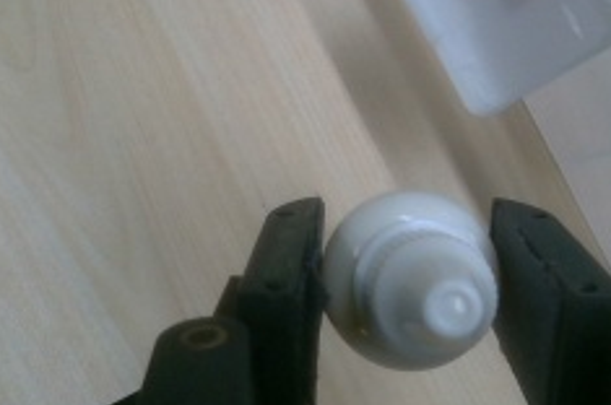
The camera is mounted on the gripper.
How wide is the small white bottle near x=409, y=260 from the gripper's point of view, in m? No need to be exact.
0.03 m.
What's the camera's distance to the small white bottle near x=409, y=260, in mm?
82 mm.
